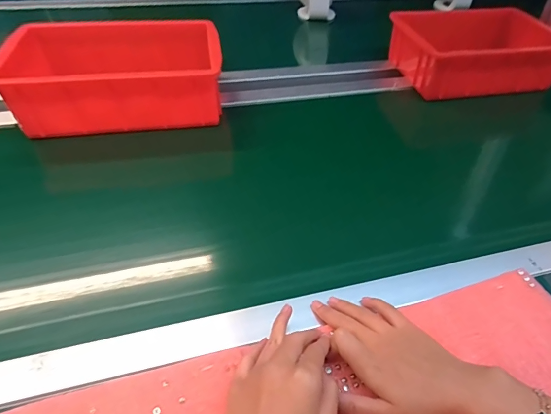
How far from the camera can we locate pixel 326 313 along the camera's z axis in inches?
13.69

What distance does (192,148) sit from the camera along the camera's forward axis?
66.9 cm

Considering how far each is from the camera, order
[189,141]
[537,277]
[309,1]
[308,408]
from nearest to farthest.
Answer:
[308,408] → [537,277] → [189,141] → [309,1]

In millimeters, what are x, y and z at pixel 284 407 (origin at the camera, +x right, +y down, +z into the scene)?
(6, 133, 238)

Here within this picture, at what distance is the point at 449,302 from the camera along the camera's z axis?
0.350 m

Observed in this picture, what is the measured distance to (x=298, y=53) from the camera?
1061mm

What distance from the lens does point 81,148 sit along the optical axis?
0.628 metres

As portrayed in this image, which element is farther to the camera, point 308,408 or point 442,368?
point 442,368

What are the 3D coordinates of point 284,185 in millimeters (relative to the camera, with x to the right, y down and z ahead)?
(20, -37, 682)

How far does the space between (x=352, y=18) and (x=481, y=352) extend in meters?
1.196

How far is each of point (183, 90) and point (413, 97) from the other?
0.413 meters

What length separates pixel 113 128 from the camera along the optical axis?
0.603m

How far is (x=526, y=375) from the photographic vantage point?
29.3cm

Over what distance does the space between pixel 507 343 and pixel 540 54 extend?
580 mm

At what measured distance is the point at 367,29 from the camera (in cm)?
125.0

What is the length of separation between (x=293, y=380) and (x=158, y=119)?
0.467 m

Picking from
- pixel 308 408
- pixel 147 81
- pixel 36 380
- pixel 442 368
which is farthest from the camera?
pixel 147 81

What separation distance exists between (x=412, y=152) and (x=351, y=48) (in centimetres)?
67.2

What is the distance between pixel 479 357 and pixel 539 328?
0.232ft

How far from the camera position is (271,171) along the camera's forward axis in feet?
2.223

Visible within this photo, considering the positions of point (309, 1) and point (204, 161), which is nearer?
point (204, 161)

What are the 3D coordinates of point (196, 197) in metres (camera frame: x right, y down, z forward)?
(-0.132, -0.013, 0.680)
